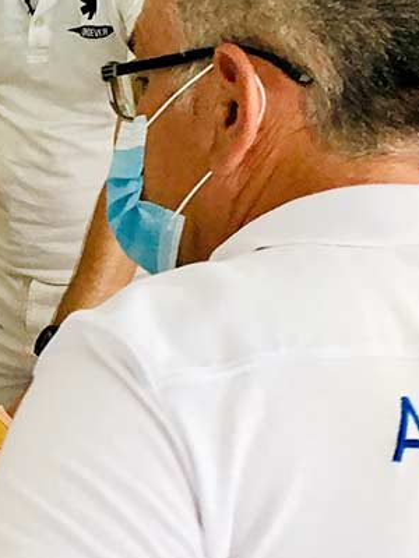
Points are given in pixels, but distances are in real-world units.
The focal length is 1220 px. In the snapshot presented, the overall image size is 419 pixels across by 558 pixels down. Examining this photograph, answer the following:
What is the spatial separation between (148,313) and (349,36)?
0.27 metres

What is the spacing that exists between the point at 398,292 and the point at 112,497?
221 millimetres

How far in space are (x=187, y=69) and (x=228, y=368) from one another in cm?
31

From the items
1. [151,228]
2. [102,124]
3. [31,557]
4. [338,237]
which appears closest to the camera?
[31,557]

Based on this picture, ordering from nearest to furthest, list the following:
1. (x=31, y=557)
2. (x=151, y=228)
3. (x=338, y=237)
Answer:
(x=31, y=557)
(x=338, y=237)
(x=151, y=228)

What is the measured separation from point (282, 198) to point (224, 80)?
99 millimetres

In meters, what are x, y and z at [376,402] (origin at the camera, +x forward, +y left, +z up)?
(0.69, -0.10, -0.07)

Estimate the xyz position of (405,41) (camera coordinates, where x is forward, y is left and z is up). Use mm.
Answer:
(846, -137, 166)

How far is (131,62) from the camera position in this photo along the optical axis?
0.99 meters

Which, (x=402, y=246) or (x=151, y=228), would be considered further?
(x=151, y=228)

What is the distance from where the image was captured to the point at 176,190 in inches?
37.1

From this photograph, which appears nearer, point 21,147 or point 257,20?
point 257,20

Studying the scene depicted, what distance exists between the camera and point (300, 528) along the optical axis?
2.18 ft

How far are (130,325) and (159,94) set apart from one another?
299 millimetres

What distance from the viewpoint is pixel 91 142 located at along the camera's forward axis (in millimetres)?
2498

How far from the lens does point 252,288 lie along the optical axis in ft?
2.40

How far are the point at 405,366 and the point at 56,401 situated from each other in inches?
8.0

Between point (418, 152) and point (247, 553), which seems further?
point (418, 152)

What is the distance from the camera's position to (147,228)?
3.50ft

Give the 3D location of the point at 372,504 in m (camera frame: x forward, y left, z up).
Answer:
(0.68, -0.09, -0.13)

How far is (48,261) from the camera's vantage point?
8.51 ft

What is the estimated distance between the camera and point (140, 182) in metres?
1.16

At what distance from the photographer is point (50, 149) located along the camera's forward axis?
252 centimetres
